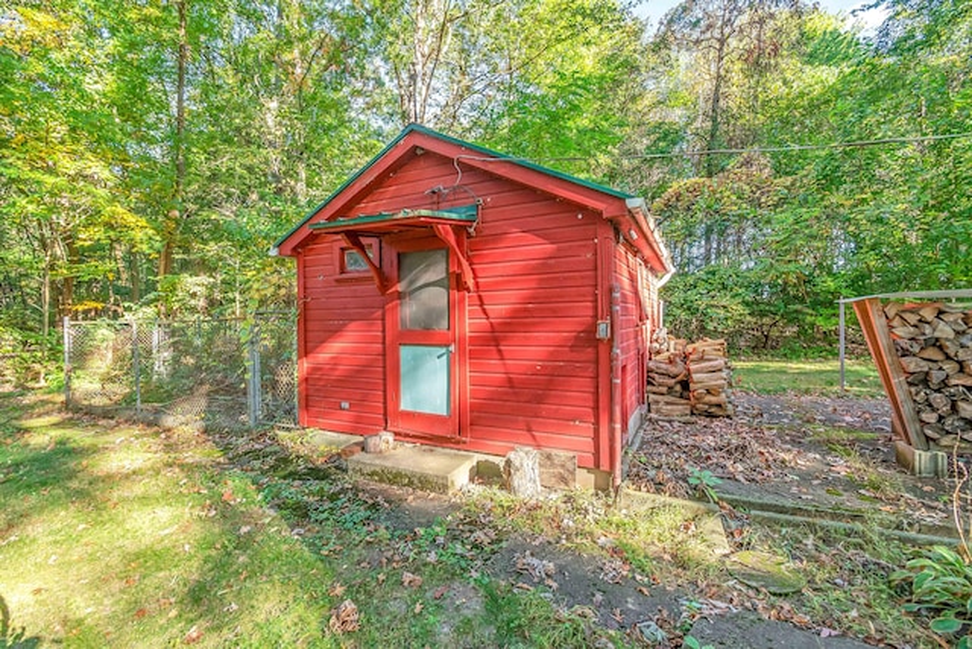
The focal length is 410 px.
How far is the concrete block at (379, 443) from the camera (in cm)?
500.0
